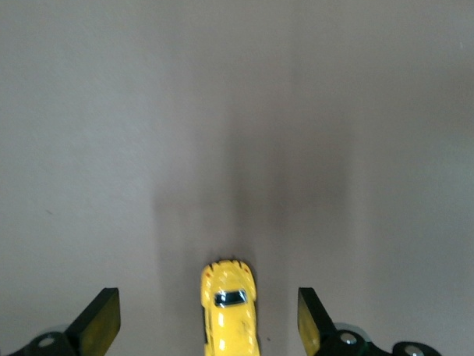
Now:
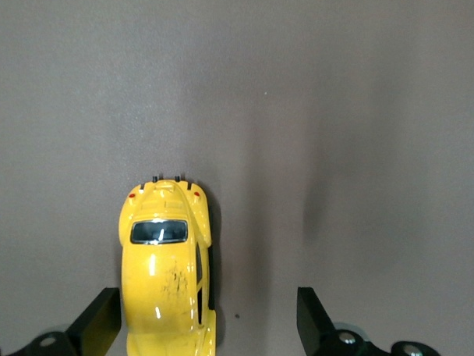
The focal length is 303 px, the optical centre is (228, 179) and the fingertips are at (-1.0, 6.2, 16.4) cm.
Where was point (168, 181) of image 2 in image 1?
[227, 262]
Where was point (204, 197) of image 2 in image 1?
[249, 270]
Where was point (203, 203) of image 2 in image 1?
[249, 275]
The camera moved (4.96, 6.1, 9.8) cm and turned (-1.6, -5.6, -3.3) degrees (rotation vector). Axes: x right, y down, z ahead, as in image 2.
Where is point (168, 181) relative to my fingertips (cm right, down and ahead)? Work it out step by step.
In image 1: (227, 262)
Lens distortion: small
Without the rotation = (227, 262) rotated by (1.6, 5.6, 3.3) degrees = (252, 254)
Shift in x = 252 − 168 = 84 px
Pixels from centre = 252 − 228 = 24 px
Depth = (focal length × move right − pixels from centre × move ahead) ÷ shift = (303 × 4.96 − 24 × 9.8) ÷ 84 = (1502.88 − 235.2) ÷ 84 = 1267.68 ÷ 84 = 15.1 cm
Right of the camera = (x − centre x) × depth ÷ focal length = (168 − 228) × 15.1 ÷ 303 = -3.0 cm
Down from the camera = (y − centre y) × depth ÷ focal length = (181 − 179) × 15.1 ÷ 303 = 0.1 cm
From the fingertips = (right, down, depth) − fingertips = (-3.0, 0.1, 15.1) − (-1.0, 6.2, 16.4) = (-2.0, -6.1, -1.3) cm
Would the fingertips close on that exact spot? no
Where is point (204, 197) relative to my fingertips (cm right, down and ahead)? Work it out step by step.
In image 1: (249, 270)
Lens distortion: small
Without the rotation = (249, 270) rotated by (1.6, 5.6, 3.3) degrees = (274, 264)
Shift in x = 274 − 204 = 70 px
Pixels from centre = 274 − 228 = 46 px
Depth = (focal length × move right − pixels from centre × move ahead) ÷ shift = (303 × 4.96 − 46 × 9.8) ÷ 70 = (1502.88 − 450.8) ÷ 70 = 1052.08 ÷ 70 = 15.0 cm
Right of the camera = (x − centre x) × depth ÷ focal length = (204 − 228) × 15.0 ÷ 303 = -1.2 cm
Down from the camera = (y − centre y) × depth ÷ focal length = (197 − 179) × 15.0 ÷ 303 = 0.9 cm
From the fingertips = (right, down, depth) − fingertips = (-1.2, 0.9, 15.0) − (-1.0, 6.2, 16.4) = (-0.2, -5.3, -1.4) cm
Would the fingertips close on that exact spot? no
